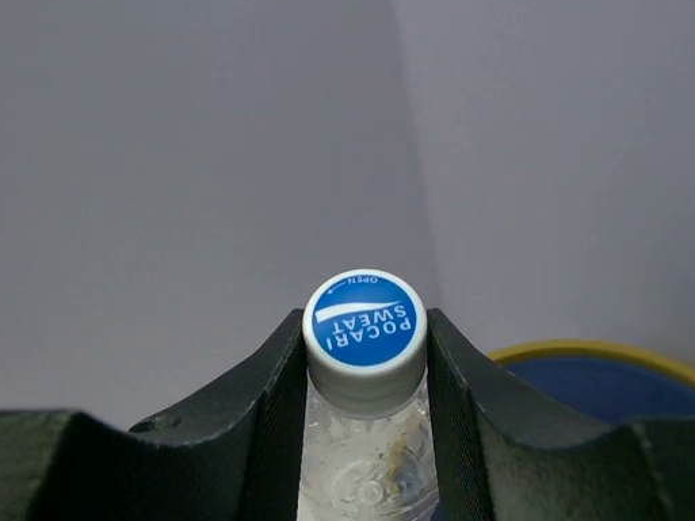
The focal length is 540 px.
1. Depth check: which is nearer the camera, the blue-capped bottle at (x=363, y=318) or point (x=655, y=165)?
the blue-capped bottle at (x=363, y=318)
2. Give an estimate of the distance between point (x=477, y=467) and the blue-capped bottle at (x=363, y=318). Measure in millimeters.
64 mm
3. If you measured straight from point (x=438, y=160) to point (x=640, y=255) with a ruler, what would you get in millimeters?
309 mm
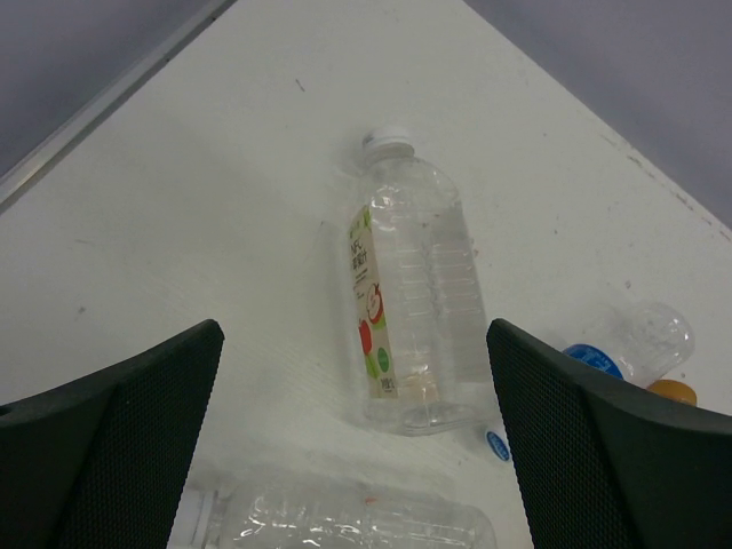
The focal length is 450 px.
4. Depth check: which is nearer the camera, point (x=527, y=97) or point (x=148, y=29)?
point (x=148, y=29)
5. Give an estimate of the distance between point (x=136, y=240) and point (x=295, y=140). Measure in millimeters.
151 mm
6. If you measured straight from point (x=292, y=118) to point (x=253, y=359) with a ruler, what would you get in millimeters?
206 mm
